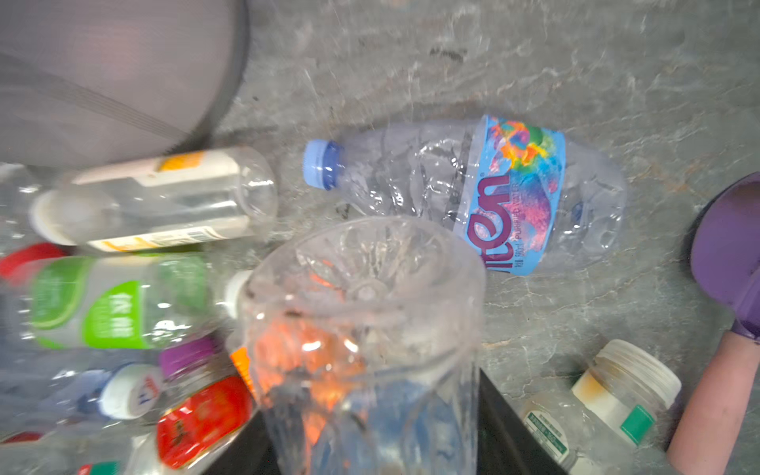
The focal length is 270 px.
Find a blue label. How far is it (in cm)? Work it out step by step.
Location: (521, 175)
Edges: (474, 189), (557, 205)
Size in pixels = √((557 − 474)² + (205 − 189)²) = 85 px
Physical size ≈ 4.6 cm
Depth = focal length × physical size ÷ size in pixels = 270 × 4.6 ÷ 85 = 14.6 cm
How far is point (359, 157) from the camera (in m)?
0.183
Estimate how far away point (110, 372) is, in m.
0.186
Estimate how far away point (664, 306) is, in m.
0.202
